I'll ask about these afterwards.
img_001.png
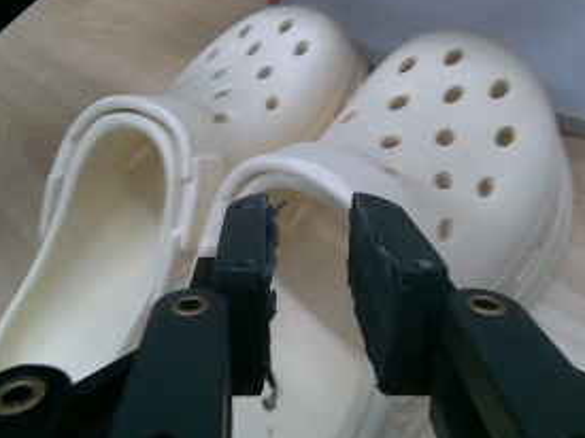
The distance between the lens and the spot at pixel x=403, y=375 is 0.076 metres.
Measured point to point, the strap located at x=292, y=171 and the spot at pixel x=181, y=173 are 0.064 metres apart.
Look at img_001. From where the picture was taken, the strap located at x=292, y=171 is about 0.130 metres away.
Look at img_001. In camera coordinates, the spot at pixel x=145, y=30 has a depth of 0.385 metres.
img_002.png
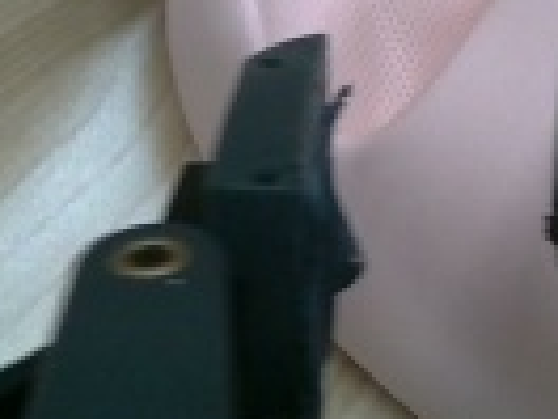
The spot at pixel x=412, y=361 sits 0.160 metres from the camera.
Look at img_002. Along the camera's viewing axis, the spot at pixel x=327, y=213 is 0.088 metres out.
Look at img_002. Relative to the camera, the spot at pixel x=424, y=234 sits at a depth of 0.149 metres.
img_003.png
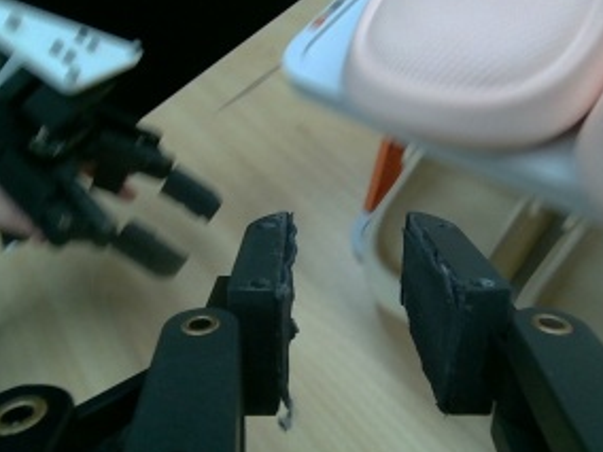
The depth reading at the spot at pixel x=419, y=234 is 0.095 metres.
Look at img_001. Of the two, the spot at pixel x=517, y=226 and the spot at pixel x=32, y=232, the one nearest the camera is the spot at pixel x=517, y=226.
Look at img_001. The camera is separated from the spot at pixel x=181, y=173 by 0.178 metres.
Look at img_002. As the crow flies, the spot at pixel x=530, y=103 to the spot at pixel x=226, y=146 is 0.073 metres.
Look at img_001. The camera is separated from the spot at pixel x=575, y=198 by 0.219 metres.
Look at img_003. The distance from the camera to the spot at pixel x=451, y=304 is 0.075 metres.
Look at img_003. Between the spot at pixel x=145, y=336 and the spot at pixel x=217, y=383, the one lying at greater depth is the spot at pixel x=145, y=336.
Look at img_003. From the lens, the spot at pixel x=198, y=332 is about 0.069 metres away.
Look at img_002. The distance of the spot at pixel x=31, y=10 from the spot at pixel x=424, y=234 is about 0.093 metres.
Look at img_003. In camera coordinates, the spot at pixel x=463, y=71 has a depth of 0.161 metres.
